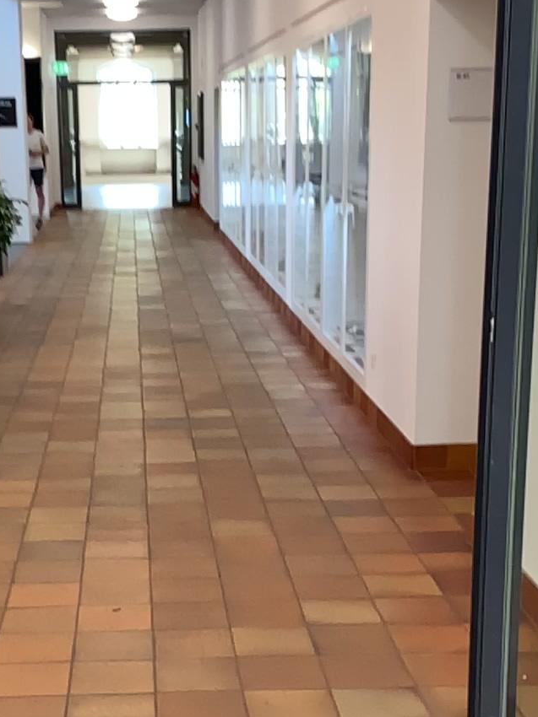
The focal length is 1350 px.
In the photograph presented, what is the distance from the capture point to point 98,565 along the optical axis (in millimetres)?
4765

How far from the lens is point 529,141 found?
3172mm

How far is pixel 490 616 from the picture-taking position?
3.18 m

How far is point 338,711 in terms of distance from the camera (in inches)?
144
